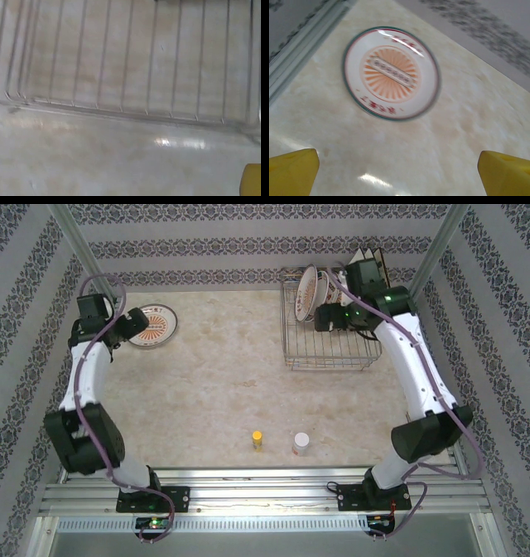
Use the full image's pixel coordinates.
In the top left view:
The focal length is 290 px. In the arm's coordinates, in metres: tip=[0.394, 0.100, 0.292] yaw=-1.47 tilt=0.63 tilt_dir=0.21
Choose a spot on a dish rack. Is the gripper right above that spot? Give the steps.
Dish rack: at (142, 106)
Where the gripper would land: (115, 135)
Error right in the picture ≈ 0.035 m
Error up in the picture ≈ 0.036 m
Picture right, in the arm's axes = (cos(yaw), sin(yaw)) = (cos(-1.47), sin(-1.47)) = (0.101, -0.995)
Picture up, in the arm's axes = (-sin(yaw), cos(yaw)) = (0.995, 0.101)
Move = error right × picture right + error up × picture up = 0.035 × (0.101, -0.995) + 0.036 × (0.995, 0.101) = (0.039, -0.031) m
New position = tip + move = (0.394, 0.100) + (0.039, -0.031) = (0.433, 0.069) m
Length of the move = √(0.039² + (-0.031)²) = 0.050 m
Lined up (within 0.02 m)? 0.050 ≥ 0.02, so no
